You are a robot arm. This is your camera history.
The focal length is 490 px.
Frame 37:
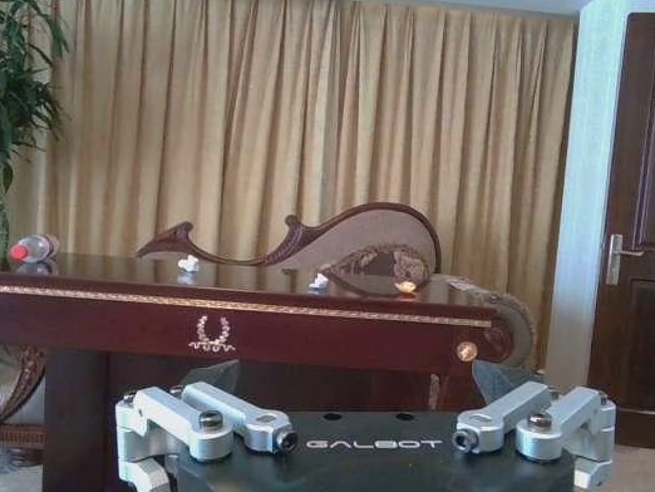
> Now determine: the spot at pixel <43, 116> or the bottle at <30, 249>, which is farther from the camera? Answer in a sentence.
The spot at pixel <43, 116> lies farther out.
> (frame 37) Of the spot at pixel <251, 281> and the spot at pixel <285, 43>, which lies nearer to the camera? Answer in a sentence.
It's the spot at pixel <251, 281>.
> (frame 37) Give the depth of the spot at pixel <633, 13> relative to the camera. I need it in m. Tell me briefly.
Somewhere near 2.22 m.
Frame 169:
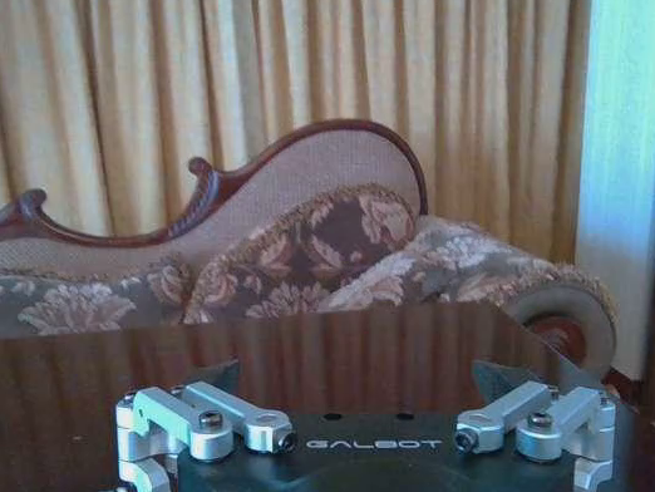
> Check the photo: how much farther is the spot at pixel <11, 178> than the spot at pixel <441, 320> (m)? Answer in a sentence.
The gap is 1.55 m.
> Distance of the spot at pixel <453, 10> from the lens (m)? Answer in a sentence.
It's 2.23 m away.
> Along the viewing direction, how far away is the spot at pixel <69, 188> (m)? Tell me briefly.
Depth: 2.18 m.
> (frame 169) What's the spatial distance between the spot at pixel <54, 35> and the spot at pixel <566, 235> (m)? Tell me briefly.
Straight line: 2.54 m.
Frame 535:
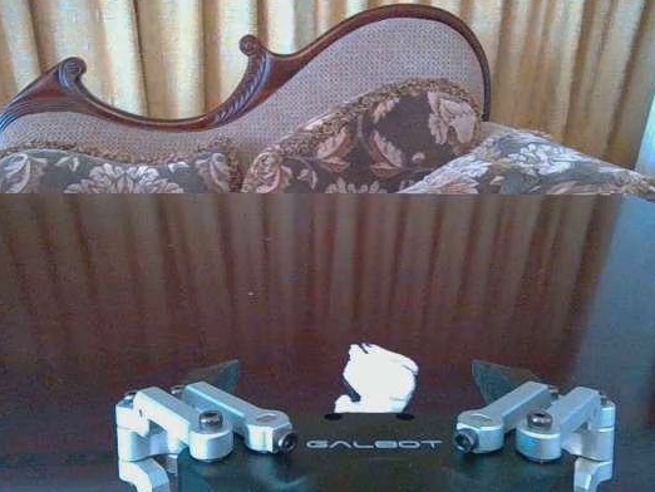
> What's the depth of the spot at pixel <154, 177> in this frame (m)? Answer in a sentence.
The camera is 1.45 m from the spot at pixel <154, 177>.
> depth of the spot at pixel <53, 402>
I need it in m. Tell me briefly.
Roughly 0.24 m from the viewpoint.
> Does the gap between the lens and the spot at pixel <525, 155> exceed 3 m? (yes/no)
No
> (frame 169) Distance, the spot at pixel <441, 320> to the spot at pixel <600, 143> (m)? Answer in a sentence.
I get 1.66 m.
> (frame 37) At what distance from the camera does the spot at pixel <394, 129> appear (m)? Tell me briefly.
Somewhere near 3.16 m.
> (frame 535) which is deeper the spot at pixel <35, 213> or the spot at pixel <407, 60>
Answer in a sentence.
The spot at pixel <407, 60> is the more distant one.
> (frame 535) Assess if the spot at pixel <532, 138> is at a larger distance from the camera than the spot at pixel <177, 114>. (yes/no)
No
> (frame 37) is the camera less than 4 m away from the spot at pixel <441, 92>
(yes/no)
Yes
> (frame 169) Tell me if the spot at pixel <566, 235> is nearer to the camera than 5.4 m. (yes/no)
Yes
